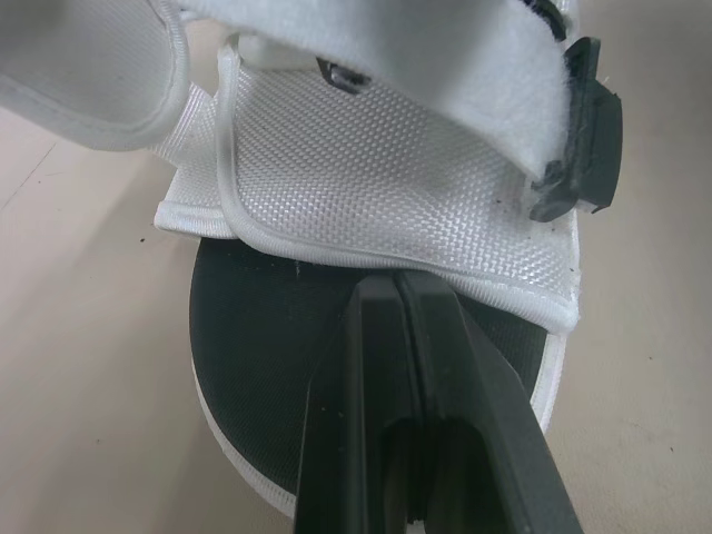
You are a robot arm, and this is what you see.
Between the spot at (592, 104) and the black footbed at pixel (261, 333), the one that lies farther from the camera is the black footbed at pixel (261, 333).
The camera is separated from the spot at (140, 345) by 5.3 inches.
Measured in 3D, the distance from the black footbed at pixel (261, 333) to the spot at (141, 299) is 2.7 inches.
